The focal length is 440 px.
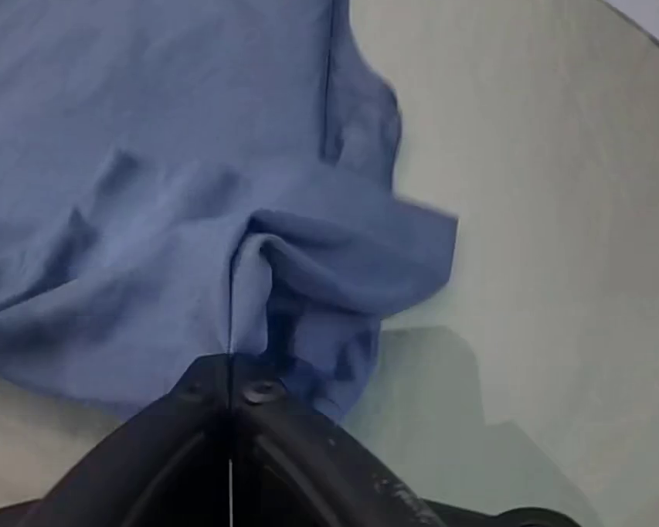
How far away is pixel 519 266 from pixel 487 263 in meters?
0.015

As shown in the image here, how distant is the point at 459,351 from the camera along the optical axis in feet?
0.581

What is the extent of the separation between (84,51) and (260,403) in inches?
10.67

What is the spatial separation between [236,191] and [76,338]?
8.9cm

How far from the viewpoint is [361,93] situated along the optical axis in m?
0.222

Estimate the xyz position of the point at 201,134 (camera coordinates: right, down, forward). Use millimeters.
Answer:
(-64, -64, 205)

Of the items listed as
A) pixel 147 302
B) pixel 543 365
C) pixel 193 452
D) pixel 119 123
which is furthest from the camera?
pixel 119 123

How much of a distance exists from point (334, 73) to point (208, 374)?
0.189m

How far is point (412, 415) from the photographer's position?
0.552 feet

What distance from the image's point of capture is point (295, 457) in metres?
0.074

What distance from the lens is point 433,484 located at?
0.516 feet

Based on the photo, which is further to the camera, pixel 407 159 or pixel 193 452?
pixel 407 159

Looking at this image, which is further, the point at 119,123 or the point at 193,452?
the point at 119,123

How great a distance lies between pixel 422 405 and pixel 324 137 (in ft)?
0.423

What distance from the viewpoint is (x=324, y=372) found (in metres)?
0.156

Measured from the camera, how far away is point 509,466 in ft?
0.522

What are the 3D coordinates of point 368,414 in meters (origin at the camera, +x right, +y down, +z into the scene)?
(0.017, 0.059, 0.167)

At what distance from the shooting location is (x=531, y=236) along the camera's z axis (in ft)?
0.643

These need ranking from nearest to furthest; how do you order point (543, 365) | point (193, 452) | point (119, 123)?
point (193, 452) < point (543, 365) < point (119, 123)

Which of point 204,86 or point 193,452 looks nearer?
point 193,452

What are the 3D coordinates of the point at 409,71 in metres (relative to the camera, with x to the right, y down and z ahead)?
(0.049, -0.107, 0.234)

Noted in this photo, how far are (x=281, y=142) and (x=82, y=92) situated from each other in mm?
135

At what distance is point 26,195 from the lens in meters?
0.186
